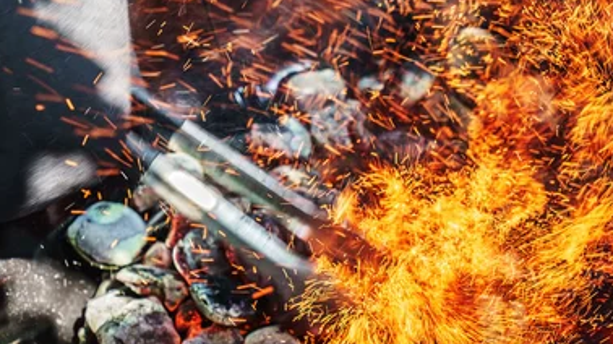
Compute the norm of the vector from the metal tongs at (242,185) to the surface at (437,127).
6.7 inches
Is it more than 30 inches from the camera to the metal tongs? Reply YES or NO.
YES
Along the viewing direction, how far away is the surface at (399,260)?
41.6 inches
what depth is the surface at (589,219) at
43.0 inches
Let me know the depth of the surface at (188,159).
43.8 inches
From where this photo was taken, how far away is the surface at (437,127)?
46.2 inches
